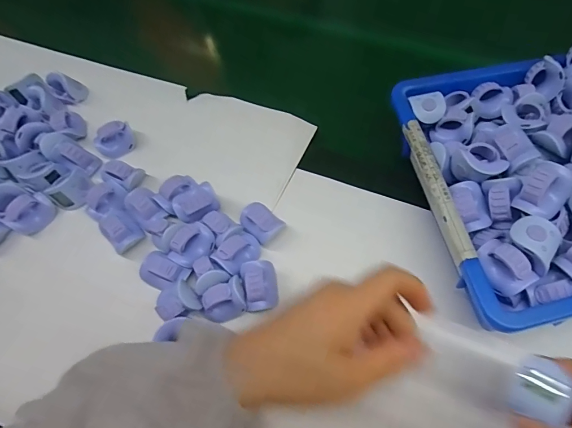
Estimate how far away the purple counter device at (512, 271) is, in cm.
27.5
